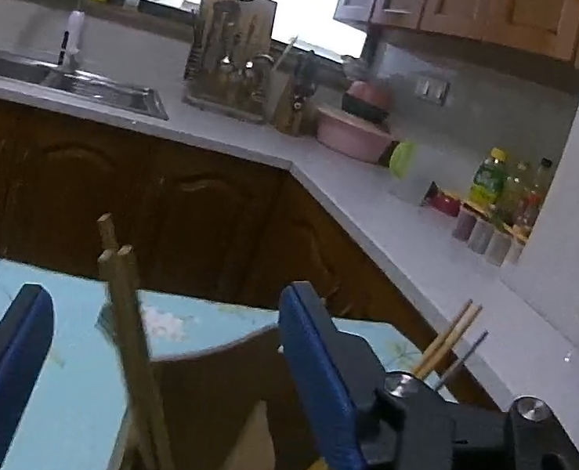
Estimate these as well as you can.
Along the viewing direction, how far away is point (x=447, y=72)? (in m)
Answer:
roughly 1.60 m
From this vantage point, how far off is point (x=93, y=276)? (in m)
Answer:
roughly 1.27 m
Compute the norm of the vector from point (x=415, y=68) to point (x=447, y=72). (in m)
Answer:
roughly 0.20 m
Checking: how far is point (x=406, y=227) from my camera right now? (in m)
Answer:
roughly 1.09 m
